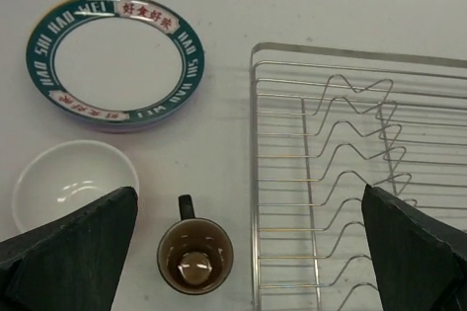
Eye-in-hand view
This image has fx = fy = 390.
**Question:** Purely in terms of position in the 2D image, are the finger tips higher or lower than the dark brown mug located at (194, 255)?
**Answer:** higher

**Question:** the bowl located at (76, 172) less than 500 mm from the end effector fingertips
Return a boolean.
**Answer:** true

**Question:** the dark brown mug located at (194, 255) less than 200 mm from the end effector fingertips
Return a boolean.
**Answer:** false

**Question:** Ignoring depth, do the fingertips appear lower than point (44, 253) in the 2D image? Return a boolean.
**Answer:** false

